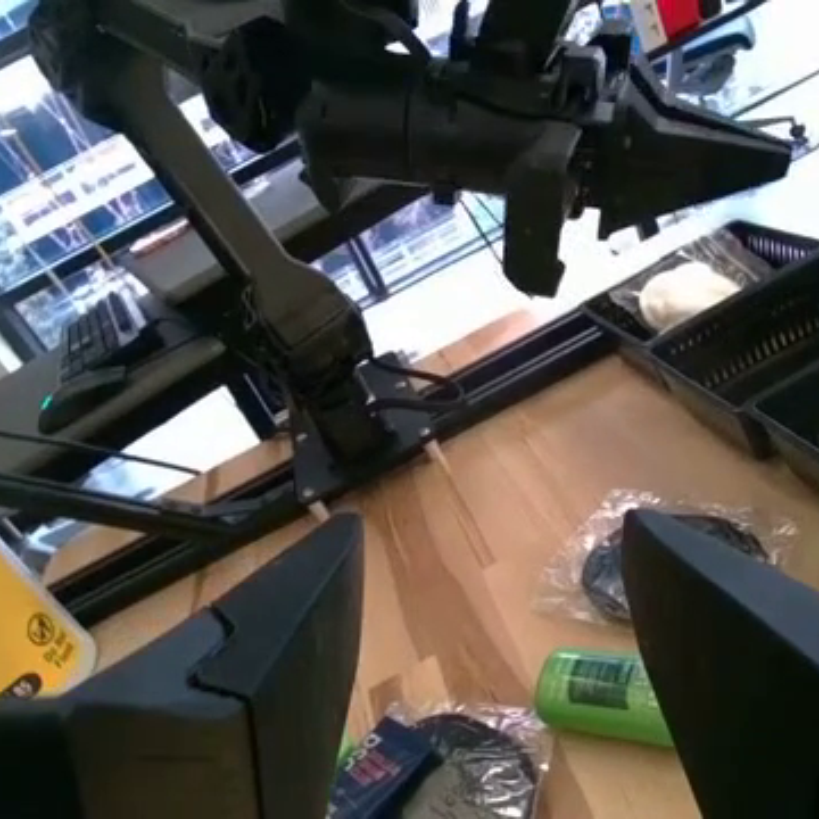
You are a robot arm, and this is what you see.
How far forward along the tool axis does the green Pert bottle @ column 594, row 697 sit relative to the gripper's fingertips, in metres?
0.17

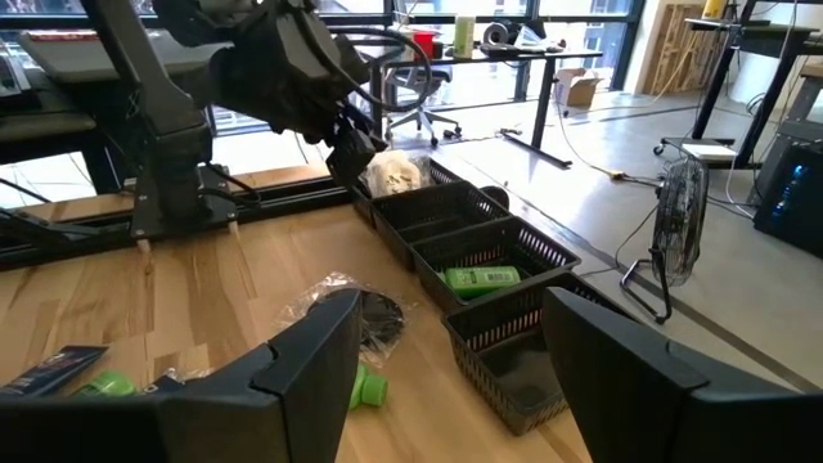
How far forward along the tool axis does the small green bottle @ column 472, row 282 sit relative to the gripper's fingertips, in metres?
0.31

